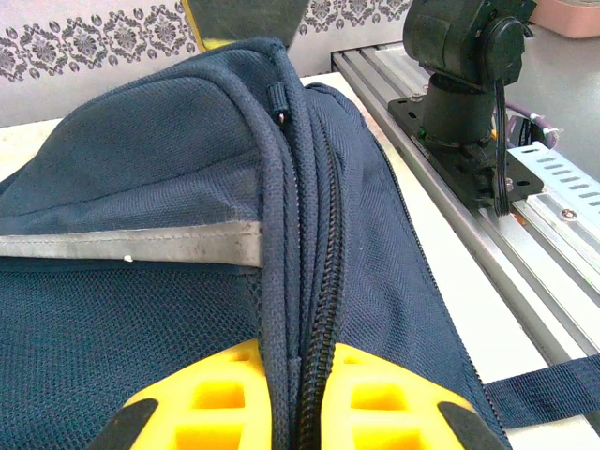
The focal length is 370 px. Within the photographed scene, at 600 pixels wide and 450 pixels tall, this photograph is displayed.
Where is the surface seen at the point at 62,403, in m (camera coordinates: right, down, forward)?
(-0.078, 0.059, 0.122)

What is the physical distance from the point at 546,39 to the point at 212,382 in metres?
0.72

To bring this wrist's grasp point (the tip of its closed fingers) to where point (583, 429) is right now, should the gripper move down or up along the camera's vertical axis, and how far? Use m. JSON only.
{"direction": "down", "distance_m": 0.068}

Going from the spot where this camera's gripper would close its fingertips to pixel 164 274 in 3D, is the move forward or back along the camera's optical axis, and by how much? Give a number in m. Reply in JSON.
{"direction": "forward", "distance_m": 0.036}

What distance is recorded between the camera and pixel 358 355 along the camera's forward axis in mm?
83

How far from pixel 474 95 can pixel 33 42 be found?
1.964ft

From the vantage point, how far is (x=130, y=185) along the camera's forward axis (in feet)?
0.43

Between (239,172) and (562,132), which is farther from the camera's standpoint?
(562,132)

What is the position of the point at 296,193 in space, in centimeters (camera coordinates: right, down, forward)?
(0.1, -0.8, 8.7)

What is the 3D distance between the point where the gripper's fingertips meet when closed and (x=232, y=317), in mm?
27

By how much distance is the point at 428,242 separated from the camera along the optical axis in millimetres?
288

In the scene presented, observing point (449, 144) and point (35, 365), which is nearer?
point (35, 365)

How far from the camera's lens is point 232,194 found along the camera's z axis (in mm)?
98

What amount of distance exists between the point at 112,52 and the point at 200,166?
567 mm

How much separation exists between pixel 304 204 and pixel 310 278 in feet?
0.06

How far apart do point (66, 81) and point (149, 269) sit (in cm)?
58.6

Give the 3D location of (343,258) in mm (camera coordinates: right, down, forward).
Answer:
(12, 7, 87)

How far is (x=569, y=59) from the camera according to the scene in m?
0.51

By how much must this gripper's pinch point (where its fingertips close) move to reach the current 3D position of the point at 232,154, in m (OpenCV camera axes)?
(-0.018, -0.055, 0.008)

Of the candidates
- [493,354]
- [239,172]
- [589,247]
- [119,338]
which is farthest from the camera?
[589,247]

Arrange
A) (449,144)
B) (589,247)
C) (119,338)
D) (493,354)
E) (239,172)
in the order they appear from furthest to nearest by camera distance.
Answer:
(449,144), (589,247), (493,354), (119,338), (239,172)

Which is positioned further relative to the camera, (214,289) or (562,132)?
(562,132)

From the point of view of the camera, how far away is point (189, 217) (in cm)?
10.8

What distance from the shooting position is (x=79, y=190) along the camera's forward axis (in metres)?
0.15

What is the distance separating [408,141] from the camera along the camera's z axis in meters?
0.39

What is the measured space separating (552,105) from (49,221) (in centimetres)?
50.7

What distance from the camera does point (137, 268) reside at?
13.8 cm
